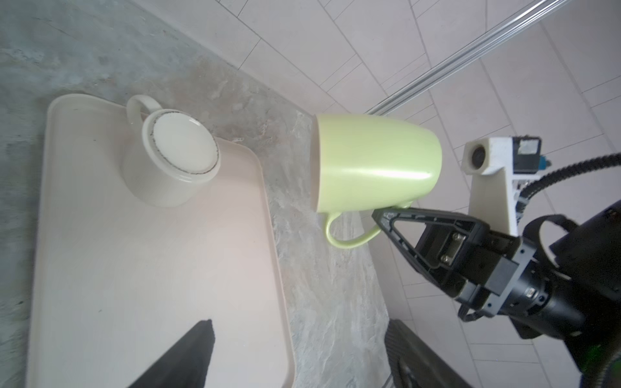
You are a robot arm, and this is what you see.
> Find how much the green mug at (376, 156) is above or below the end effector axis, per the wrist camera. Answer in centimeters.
up: 4.3 centimeters
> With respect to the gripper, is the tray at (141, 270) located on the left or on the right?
left
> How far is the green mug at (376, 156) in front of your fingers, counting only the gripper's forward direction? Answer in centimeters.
about 10.8 centimeters
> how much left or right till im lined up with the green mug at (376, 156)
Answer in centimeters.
right: 6.3 centimeters
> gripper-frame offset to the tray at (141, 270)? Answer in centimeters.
left: 17.2 centimeters; down: 7.7 centimeters; forward: 12.6 centimeters
